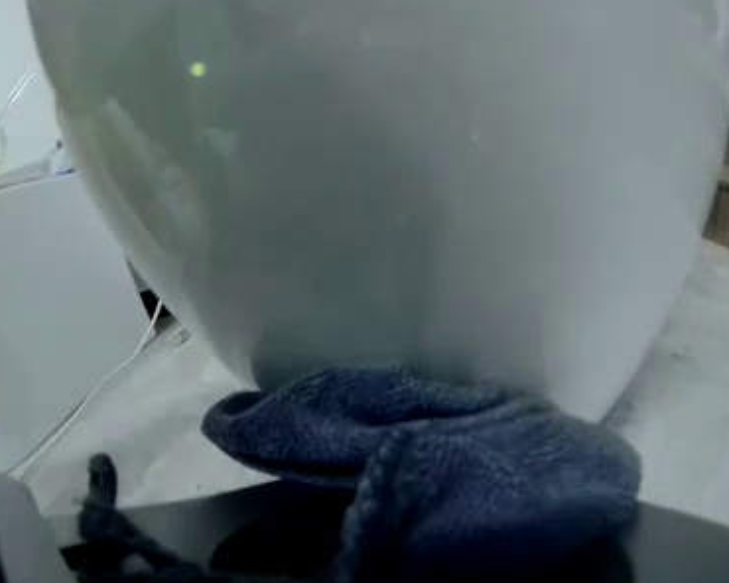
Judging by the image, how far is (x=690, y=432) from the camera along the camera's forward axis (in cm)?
10.3

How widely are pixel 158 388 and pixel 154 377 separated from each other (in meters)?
0.057

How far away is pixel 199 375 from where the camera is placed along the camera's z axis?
38.9 centimetres

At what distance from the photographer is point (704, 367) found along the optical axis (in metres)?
0.131

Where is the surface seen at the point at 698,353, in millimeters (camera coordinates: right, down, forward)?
(266, 45, 143)

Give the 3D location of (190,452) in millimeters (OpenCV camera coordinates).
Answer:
(-173, 146, 250)

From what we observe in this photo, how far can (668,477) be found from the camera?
0.091 metres

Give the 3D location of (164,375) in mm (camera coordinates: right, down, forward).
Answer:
(-318, 122, 429)

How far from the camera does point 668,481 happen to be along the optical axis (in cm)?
8.9

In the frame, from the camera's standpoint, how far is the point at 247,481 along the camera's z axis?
20.0cm

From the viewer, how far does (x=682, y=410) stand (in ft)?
0.385

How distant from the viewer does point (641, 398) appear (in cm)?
14.1

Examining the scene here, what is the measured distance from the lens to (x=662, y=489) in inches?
3.47
